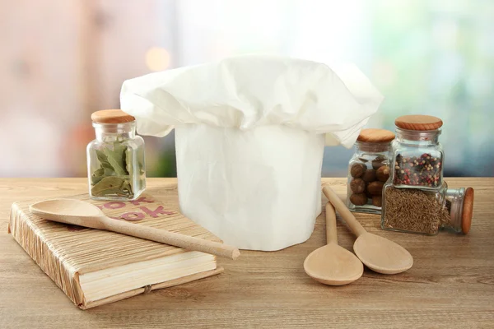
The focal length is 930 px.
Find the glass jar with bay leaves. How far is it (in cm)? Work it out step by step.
Location: (115, 157)
Edges: (113, 109), (118, 199)
Size in pixels = sqrt((118 - 113)^2 + (199 - 109)^2) = 90 px
Actual size ≈ 11.1 cm
Distance from the camera = focal length * actual size / size in pixels = 930 * 11.1 / 90 = 114.7 cm
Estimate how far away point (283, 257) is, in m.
1.04
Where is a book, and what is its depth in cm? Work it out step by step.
Location: (112, 251)
Edges: (20, 244), (214, 257)
Size in pixels = sqrt((214 - 20)^2 + (257 - 244)^2) = 194 px
Actual size ≈ 20.2 cm
Distance from the camera = focal length * actual size / size in pixels = 930 * 20.2 / 194 = 96.8 cm
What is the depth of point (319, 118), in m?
0.99
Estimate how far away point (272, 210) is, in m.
1.04
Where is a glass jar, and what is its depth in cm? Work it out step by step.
Location: (426, 209)
Edges: (382, 209), (473, 209)
Size in pixels = 473 - 382 = 91 px
Actual size ≈ 10.8 cm
Distance from the camera = focal length * actual size / size in pixels = 930 * 10.8 / 91 = 110.4 cm
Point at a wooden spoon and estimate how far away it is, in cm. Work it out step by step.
Location: (128, 229)
Edges: (33, 204), (239, 255)
Size in pixels = sqrt((239 - 33)^2 + (255 - 204)^2) = 212 px
Actual size ≈ 23.0 cm
Distance from the camera = focal length * actual size / size in pixels = 930 * 23.0 / 212 = 100.9 cm
